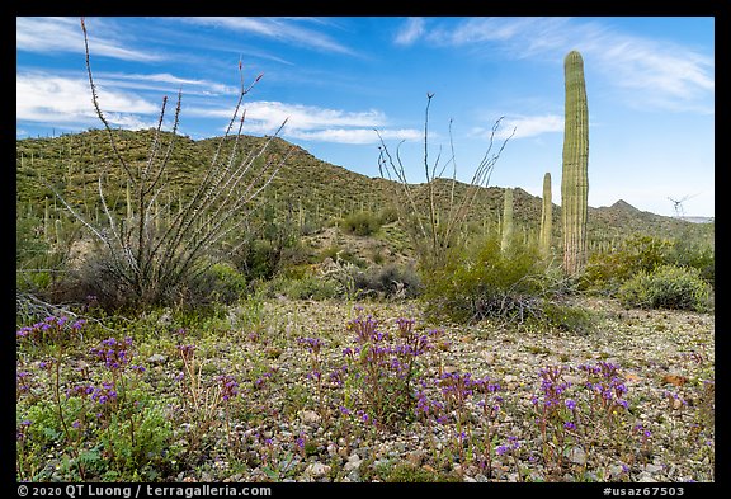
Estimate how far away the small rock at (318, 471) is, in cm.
237.9
